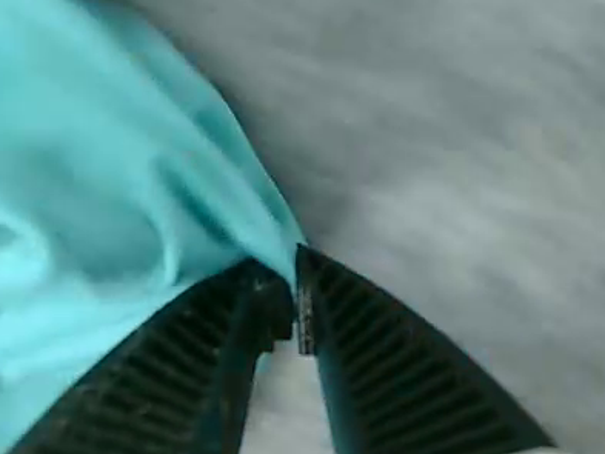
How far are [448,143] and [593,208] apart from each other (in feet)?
0.134

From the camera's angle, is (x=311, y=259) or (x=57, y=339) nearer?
(x=311, y=259)

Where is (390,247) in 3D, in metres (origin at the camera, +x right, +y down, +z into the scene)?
(0.022, 0.005, 0.178)

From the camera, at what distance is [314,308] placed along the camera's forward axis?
0.406ft

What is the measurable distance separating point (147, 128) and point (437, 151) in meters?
0.069

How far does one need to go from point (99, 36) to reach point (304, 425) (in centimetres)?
12.3

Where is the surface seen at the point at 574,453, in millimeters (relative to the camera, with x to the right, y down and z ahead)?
(79, 65, 207)

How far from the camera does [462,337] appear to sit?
0.623 feet

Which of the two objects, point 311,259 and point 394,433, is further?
point 311,259

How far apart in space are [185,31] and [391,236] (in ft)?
0.232

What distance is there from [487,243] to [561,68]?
47 mm

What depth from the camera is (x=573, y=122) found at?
16.1 centimetres

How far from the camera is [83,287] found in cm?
14.8

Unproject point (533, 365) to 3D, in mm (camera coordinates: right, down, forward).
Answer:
(63, 38, 193)

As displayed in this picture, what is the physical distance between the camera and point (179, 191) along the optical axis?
0.469ft

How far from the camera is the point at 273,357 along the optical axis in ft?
0.639

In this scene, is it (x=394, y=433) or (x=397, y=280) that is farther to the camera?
(x=397, y=280)

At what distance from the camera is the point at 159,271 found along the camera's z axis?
148 mm

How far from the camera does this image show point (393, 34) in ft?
0.503

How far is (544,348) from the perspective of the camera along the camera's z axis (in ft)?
0.625

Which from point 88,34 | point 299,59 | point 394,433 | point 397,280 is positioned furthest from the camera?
point 397,280

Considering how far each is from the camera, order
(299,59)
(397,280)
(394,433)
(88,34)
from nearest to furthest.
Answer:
(394,433)
(88,34)
(299,59)
(397,280)

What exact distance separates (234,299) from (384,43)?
0.070 metres
